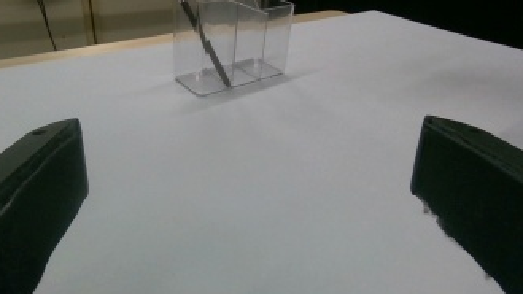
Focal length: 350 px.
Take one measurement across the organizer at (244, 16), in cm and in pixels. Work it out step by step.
Real span ≈ 13.0 cm
Edges: (173, 43), (287, 33)
Apparent span = √((287 - 173)² + (43 - 33)²) = 114 px
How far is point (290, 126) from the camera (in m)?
0.32
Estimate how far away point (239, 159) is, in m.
0.28
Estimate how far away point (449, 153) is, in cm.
7.0
